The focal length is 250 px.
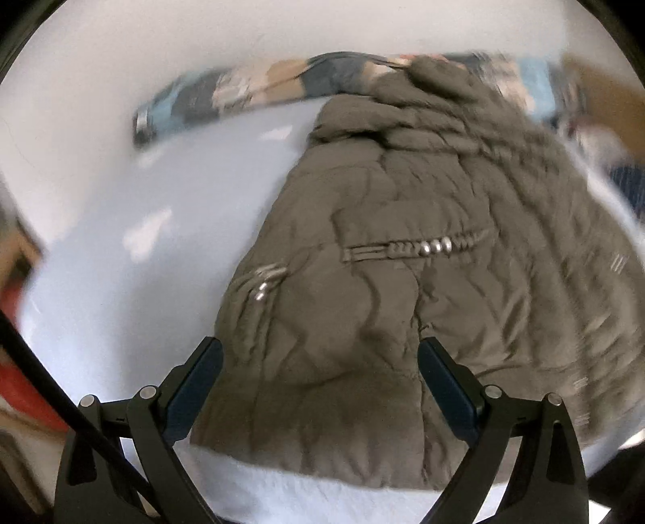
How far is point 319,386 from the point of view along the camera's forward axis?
12.0 cm

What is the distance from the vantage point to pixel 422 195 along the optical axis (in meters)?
0.204

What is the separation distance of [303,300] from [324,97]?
0.703 metres

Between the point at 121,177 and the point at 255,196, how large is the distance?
533mm

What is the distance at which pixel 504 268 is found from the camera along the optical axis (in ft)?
0.496

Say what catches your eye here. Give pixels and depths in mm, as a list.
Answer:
- jacket (403, 290): 156 mm

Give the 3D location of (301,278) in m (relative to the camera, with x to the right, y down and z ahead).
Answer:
(-0.013, 0.006, 0.163)

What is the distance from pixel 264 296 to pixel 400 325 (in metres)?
0.087

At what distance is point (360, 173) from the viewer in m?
0.230

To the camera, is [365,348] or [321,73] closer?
[365,348]

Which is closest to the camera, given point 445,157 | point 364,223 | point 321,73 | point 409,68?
point 364,223

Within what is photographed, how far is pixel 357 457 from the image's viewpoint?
9.2 centimetres

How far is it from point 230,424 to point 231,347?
4.6 centimetres

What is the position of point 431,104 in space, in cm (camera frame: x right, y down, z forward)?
(14.6, -21.8, 25.2)

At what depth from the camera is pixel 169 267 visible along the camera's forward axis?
24.3 centimetres

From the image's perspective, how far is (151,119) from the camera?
0.578 m

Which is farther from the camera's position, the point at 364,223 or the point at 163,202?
the point at 163,202

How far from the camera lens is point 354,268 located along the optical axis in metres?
0.169
